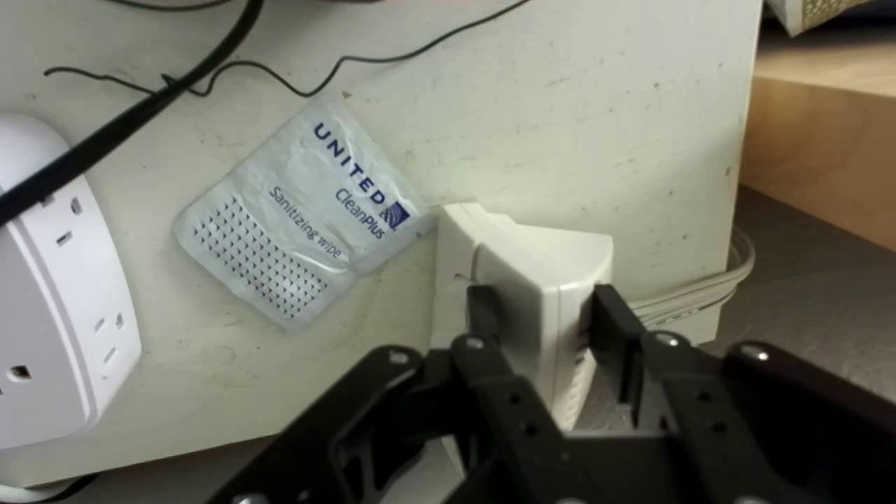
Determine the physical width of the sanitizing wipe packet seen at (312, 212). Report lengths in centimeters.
7.8 cm.
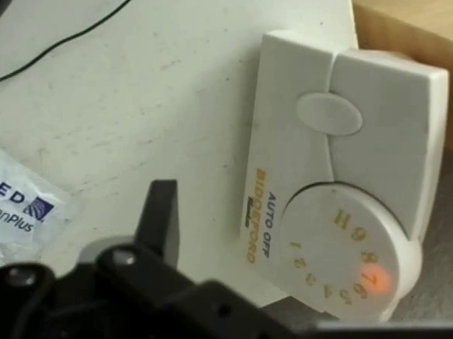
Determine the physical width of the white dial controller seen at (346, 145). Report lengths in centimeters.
7.3 cm.
